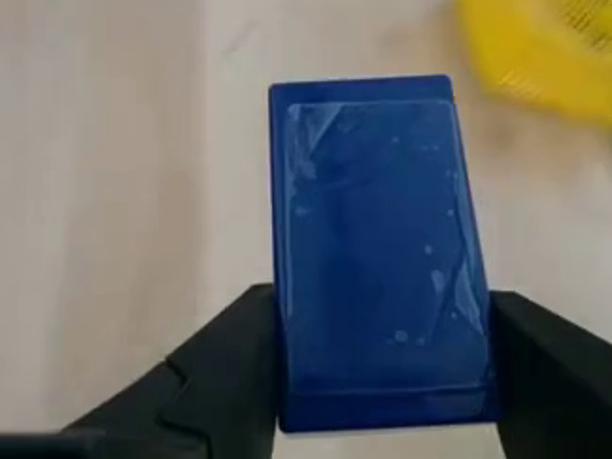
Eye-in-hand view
In camera coordinates, the spot at [363, 233] has a depth of 97 mm.
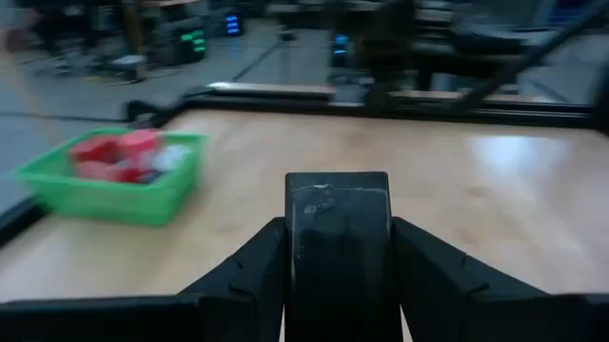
In camera coordinates, the spot at [107, 65] has a depth of 3817 mm.
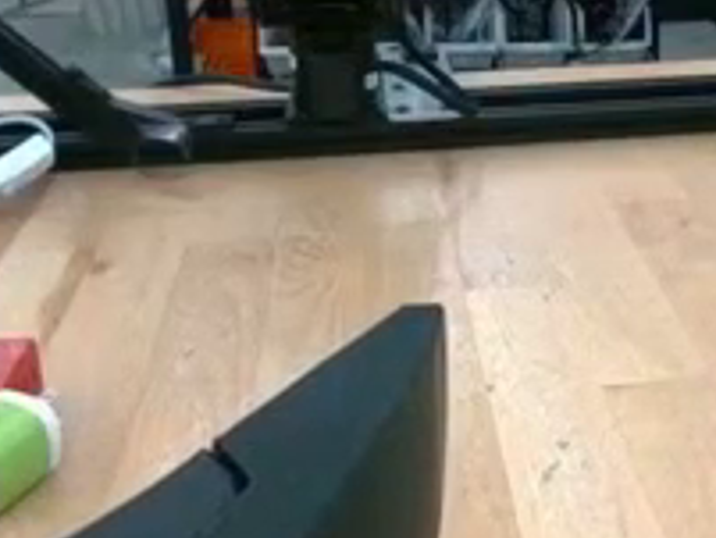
In camera coordinates, the spot at [585, 154] has a depth of 713 mm.
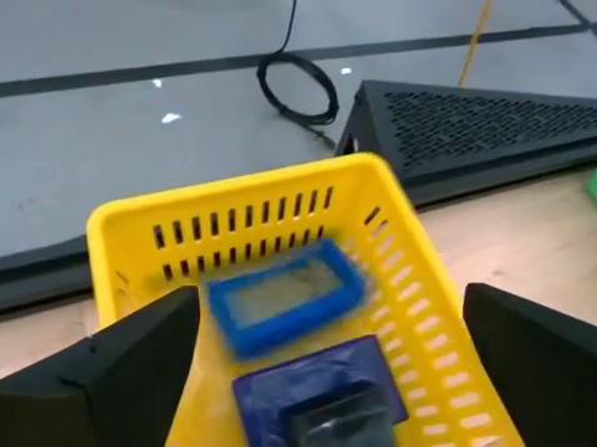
In camera coordinates, the spot at [527, 332] has a depth of 82 mm.
